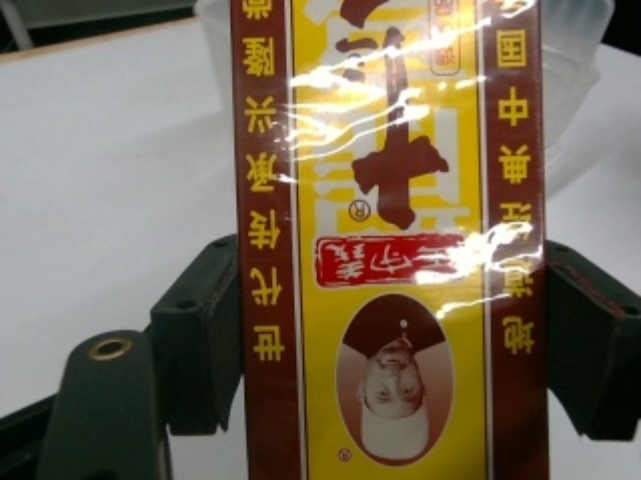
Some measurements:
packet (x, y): (389, 241)
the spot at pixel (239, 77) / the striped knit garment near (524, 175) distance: striped knit garment not visible
